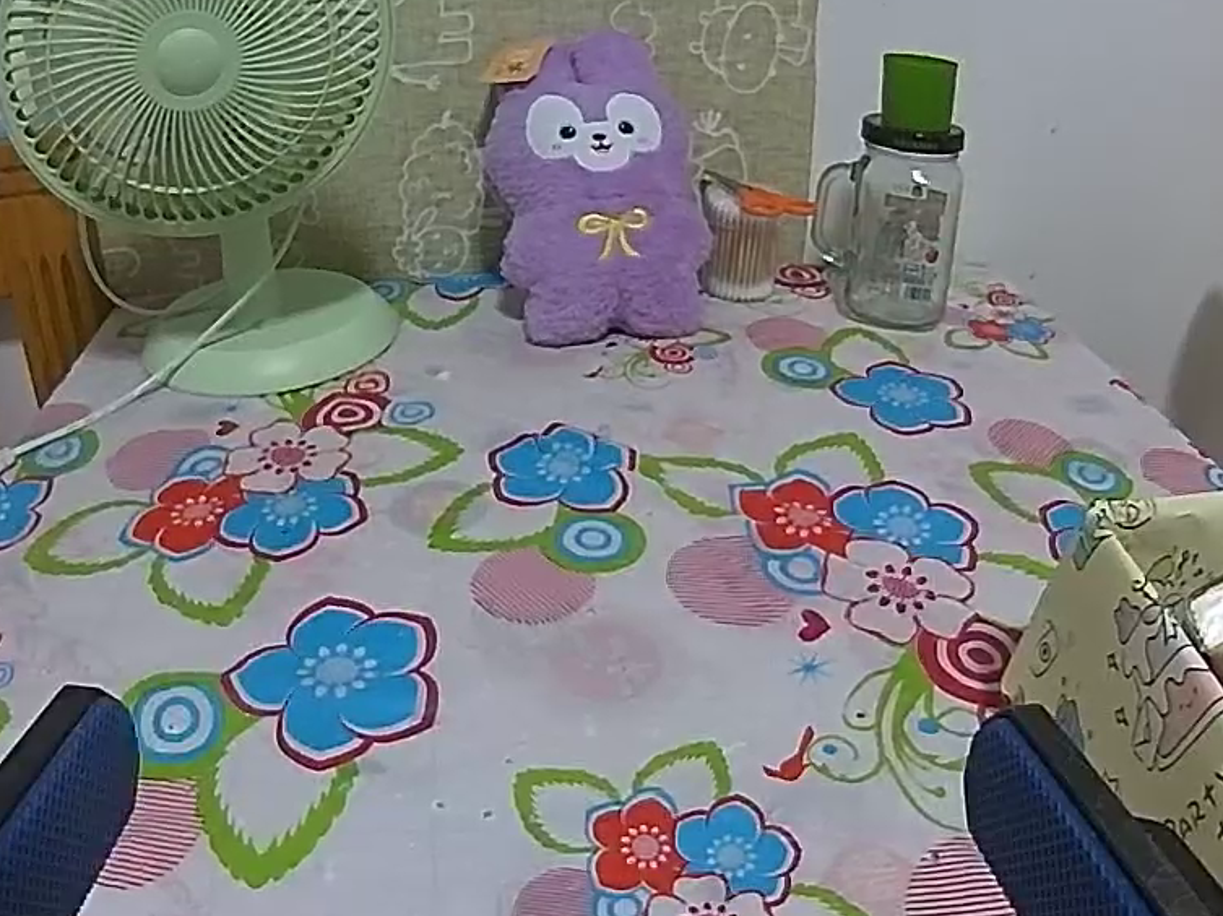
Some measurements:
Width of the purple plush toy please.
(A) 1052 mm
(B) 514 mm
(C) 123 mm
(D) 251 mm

C

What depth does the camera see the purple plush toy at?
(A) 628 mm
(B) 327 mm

A

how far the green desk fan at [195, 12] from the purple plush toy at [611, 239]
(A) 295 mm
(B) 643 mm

A

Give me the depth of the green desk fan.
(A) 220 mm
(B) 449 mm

B

